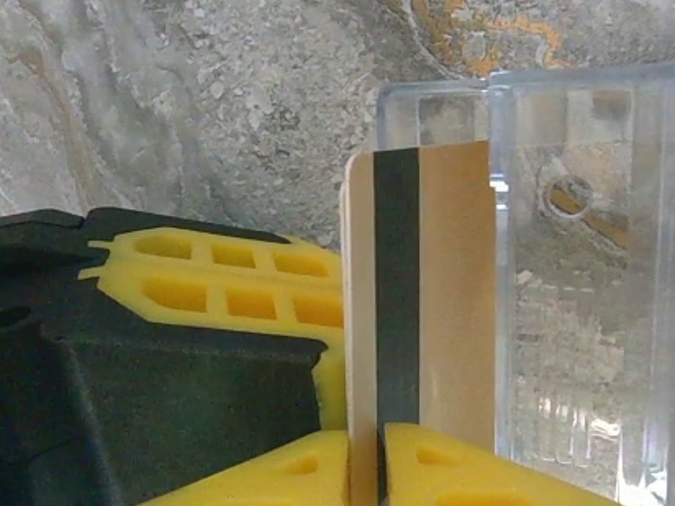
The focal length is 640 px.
The range from the camera to pixel (451, 225) is 10.0 cm.
Weighing pixel (346, 416) against pixel (664, 313) for camera distance, the nearer is pixel (346, 416).
In camera coordinates, pixel (208, 33) has a depth of 15.5 cm.
From the lens, pixel (421, 310) is about 9.5 cm away.
The distance between the lens and pixel (218, 197) is 16.4 cm.
Relative to the camera, pixel (620, 2) sits at a depth of 11.3 cm.
